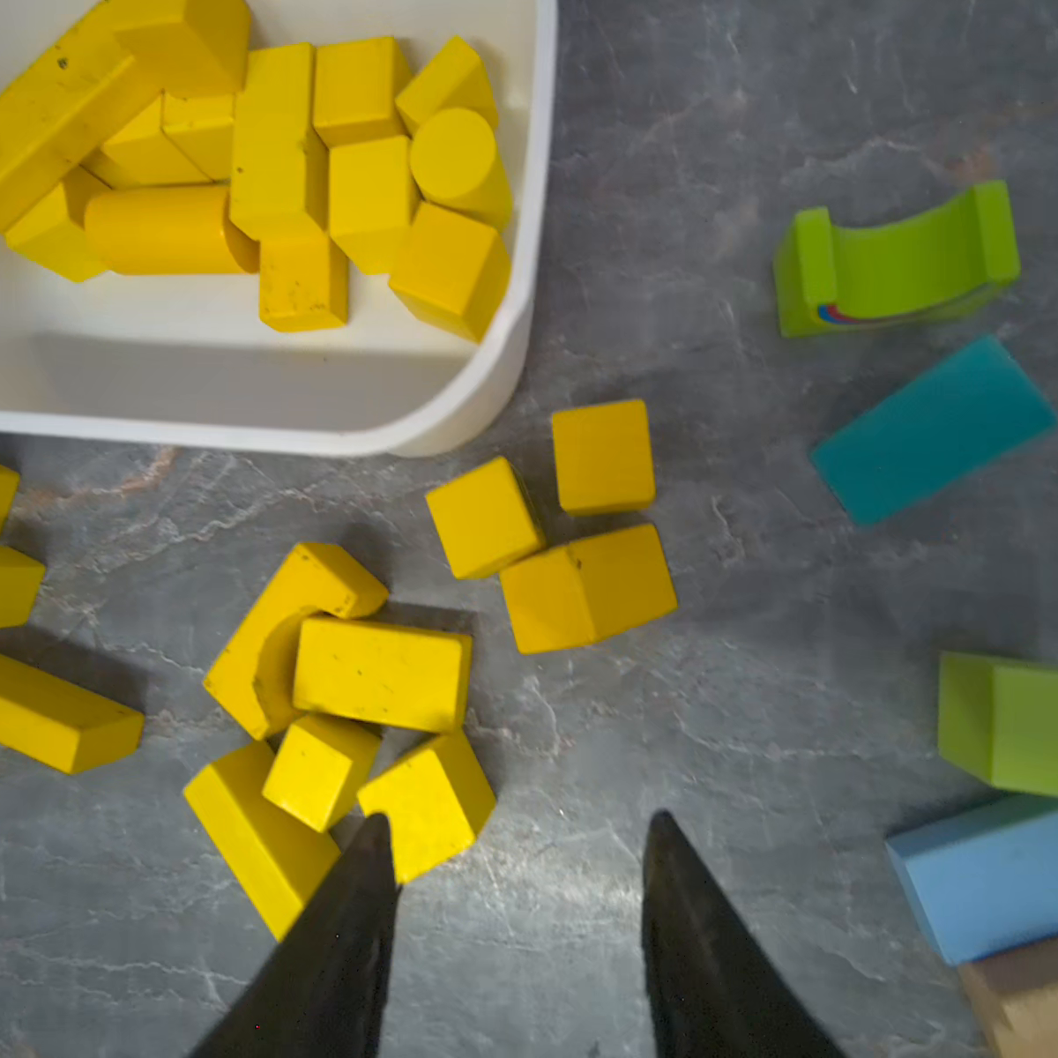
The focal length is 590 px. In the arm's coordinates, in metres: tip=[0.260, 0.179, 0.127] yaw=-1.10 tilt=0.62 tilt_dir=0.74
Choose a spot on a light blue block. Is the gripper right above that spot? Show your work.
Light blue block: at (1027, 868)
Going straight down, the gripper lands at: (575, 716)
Offset right in the image ≈ 0.128 m
Offset up in the image ≈ -0.033 m
Image right, in the arm's axes = (cos(yaw), sin(yaw)) = (cos(-1.10), sin(-1.10)) = (0.454, -0.891)
Image up, in the arm's axes = (-sin(yaw), cos(yaw)) = (0.891, 0.454)
Move = offset right × image right + offset up × image up = 0.128 × (0.454, -0.891) + (-0.033) × (0.891, 0.454) = (0.029, -0.129) m
New position = tip + move = (0.260, 0.179) + (0.029, -0.129) = (0.289, 0.050) m
Distance to move = √(0.029² + (-0.129)²) = 0.132 m
Lined up (within 0.02 m)? 0.132 ≥ 0.02, so no
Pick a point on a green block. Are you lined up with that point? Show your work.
Green block: at (1027, 721)
Going straight down, the gripper lands at: (575, 716)
Offset right in the image ≈ 0.123 m
Offset up in the image ≈ 0.008 m
Image right, in the arm's axes = (cos(yaw), sin(yaw)) = (cos(-1.10), sin(-1.10)) = (0.454, -0.891)
Image up, in the arm's axes = (-sin(yaw), cos(yaw)) = (0.891, 0.454)
Move = offset right × image right + offset up × image up = 0.123 × (0.454, -0.891) + 0.008 × (0.891, 0.454) = (0.063, -0.106) m
New position = tip + move = (0.260, 0.179) + (0.063, -0.106) = (0.323, 0.073) m
Distance to move = √(0.063² + (-0.106)²) = 0.123 m
Lined up (within 0.02 m)? 0.123 ≥ 0.02, so no
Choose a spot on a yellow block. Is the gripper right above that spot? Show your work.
Yellow block: at (22, 707)
Going straight down, the gripper lands at: (575, 716)
Offset right in the image ≈ -0.198 m
Offset up in the image ≈ 0.001 m
Image right, in the arm's axes = (cos(yaw), sin(yaw)) = (cos(-1.10), sin(-1.10)) = (0.454, -0.891)
Image up, in the arm's axes = (-sin(yaw), cos(yaw)) = (0.891, 0.454)
Move = offset right × image right + offset up × image up = -0.198 × (0.454, -0.891) + 0.001 × (0.891, 0.454) = (-0.089, 0.177) m
New position = tip + move = (0.260, 0.179) + (-0.089, 0.177) = (0.171, 0.356) m
Distance to move = √((-0.089)² + 0.177²) = 0.198 m
Lined up (within 0.02 m)? 0.198 ≥ 0.02, so no
